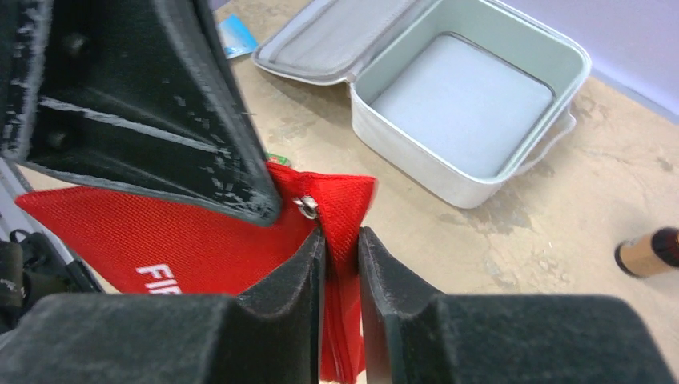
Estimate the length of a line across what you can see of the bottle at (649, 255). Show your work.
Real size ≈ 4.4 cm
Edges: (643, 235), (656, 274)
Size in pixels = √((656 - 643)² + (274 - 235)²) = 41 px
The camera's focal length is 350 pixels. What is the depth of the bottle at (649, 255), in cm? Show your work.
Depth = focal length × real size / size in pixels = 350 × 4.4 / 41 = 37.6 cm
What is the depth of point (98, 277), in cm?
44.6
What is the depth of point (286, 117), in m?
0.518
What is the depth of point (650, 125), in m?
0.485
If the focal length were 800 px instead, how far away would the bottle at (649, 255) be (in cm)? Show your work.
Depth = focal length × real size / size in pixels = 800 × 4.4 / 41 = 85.9 cm
